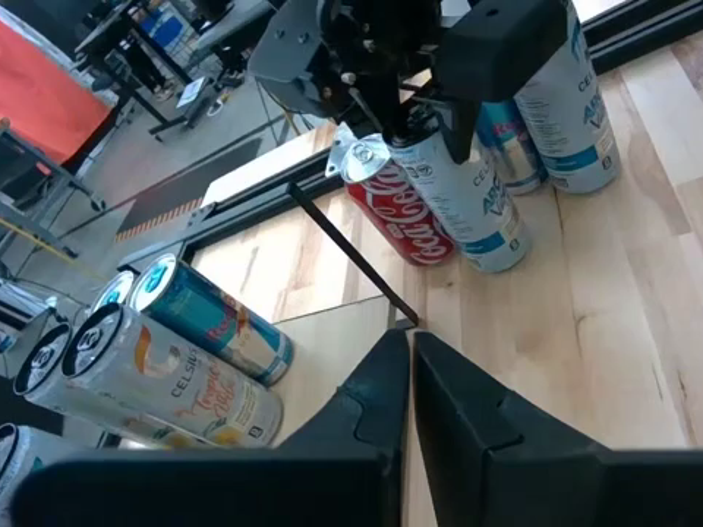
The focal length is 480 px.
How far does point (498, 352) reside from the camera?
35.9 centimetres

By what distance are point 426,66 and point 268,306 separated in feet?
1.197

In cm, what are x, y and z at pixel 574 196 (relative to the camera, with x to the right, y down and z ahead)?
(19.2, -5.7, 40.0)

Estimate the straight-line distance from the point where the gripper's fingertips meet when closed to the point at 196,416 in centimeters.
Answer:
25.9

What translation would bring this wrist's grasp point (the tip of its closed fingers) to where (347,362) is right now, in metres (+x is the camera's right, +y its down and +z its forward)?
(-0.016, 0.059, 0.272)

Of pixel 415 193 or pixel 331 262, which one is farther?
pixel 331 262

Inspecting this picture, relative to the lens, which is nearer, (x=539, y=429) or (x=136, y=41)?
(x=539, y=429)

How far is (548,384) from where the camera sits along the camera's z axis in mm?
323

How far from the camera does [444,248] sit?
1.414 ft

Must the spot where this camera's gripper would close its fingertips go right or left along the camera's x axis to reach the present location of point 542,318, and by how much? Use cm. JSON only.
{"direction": "right", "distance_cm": 13.2}

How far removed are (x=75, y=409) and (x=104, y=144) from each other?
5.841 meters

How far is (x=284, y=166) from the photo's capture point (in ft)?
2.466

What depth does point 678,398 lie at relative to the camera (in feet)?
0.894

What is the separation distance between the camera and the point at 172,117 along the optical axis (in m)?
4.287

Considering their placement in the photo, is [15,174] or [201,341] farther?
[15,174]

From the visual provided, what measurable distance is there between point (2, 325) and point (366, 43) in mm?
3877

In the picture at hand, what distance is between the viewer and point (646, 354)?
11.67 inches

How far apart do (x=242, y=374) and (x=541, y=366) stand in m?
0.226

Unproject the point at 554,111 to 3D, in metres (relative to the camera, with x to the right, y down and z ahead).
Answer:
(0.147, -0.109, 0.338)

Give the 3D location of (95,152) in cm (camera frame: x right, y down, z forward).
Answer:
(-282.5, -122.4, 531.9)

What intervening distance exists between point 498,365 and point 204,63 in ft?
16.073

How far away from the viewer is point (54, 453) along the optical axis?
0.962 ft

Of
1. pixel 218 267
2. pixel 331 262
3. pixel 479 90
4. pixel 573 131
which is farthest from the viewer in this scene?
pixel 218 267

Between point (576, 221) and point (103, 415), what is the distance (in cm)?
39.1

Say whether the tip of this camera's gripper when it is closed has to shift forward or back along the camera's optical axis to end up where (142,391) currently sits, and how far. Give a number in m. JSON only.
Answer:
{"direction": "forward", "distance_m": 0.189}

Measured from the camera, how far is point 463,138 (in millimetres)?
302

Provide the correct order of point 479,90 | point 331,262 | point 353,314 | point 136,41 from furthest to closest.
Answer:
point 136,41, point 331,262, point 353,314, point 479,90
